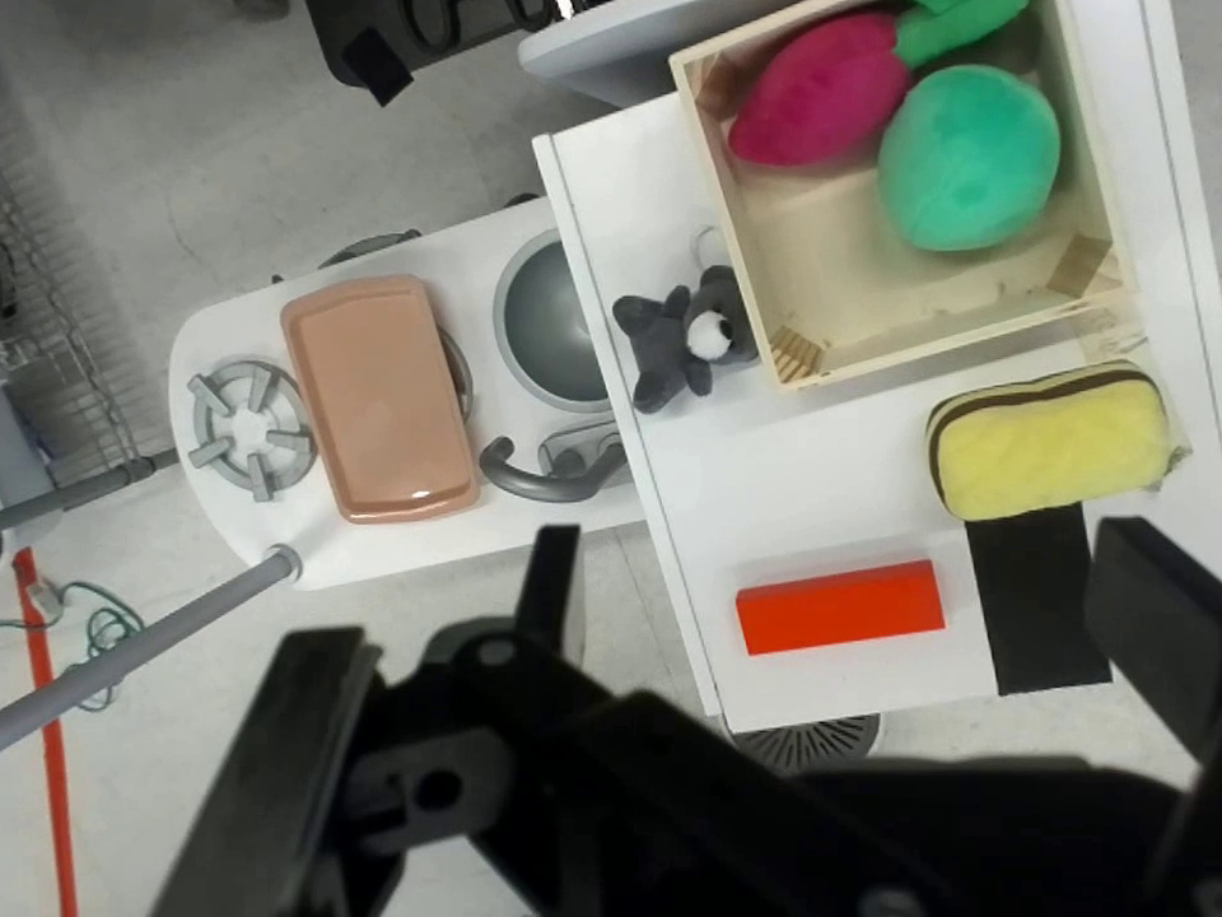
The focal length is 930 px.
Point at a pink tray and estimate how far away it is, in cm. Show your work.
Pixel: (382, 401)
Edges: (349, 280), (420, 520)
Apparent size = √((420 - 349)² + (520 - 280)²) = 250 px
Real size ≈ 23.1 cm
Depth = focal length · real size / apparent size = 930 · 23.1 / 250 = 85.9 cm
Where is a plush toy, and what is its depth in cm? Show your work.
Pixel: (1050, 447)
Edges: (1037, 380), (1065, 504)
Apparent size = √((1065 - 1037)² + (504 - 380)²) = 127 px
Real size ≈ 5.0 cm
Depth = focal length · real size / apparent size = 930 · 5.0 / 127 = 36.6 cm
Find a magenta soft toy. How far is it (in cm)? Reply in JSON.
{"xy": [821, 89], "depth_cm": 33.5}
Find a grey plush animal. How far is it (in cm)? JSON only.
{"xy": [662, 344], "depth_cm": 40.2}
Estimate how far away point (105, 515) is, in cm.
157.6
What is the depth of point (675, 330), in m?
0.400
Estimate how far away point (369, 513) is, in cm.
90.5
